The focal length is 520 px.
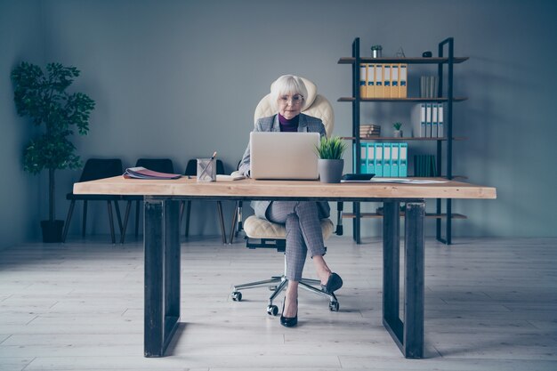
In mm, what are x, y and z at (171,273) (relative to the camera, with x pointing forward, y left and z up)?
(2473, 507, -417)

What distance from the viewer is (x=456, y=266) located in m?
3.83

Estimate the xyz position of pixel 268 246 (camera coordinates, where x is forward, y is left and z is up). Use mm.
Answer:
(2695, 53, -317)

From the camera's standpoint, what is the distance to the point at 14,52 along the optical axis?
4.61 meters

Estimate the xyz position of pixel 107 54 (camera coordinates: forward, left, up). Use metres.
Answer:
(5.22, 1.71, 1.31)

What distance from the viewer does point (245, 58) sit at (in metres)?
5.30

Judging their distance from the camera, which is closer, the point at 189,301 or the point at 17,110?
the point at 189,301

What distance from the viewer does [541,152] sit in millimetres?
5285

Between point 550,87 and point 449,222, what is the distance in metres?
1.82

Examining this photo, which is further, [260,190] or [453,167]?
[453,167]

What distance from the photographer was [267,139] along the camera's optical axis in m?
2.06

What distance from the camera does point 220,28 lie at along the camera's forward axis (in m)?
5.27

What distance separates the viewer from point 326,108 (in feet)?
10.5

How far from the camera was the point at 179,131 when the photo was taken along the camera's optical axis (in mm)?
5293

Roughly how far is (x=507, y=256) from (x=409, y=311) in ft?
8.51

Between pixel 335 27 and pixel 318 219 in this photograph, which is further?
pixel 335 27

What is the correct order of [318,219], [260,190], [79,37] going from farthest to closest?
[79,37]
[318,219]
[260,190]

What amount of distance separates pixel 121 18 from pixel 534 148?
4.35m

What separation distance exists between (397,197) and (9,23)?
4.06m

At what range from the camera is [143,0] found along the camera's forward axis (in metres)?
5.22

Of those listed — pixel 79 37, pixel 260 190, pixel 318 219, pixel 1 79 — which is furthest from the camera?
pixel 79 37

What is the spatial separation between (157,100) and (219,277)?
2.48 metres

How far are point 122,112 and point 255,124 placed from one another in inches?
105
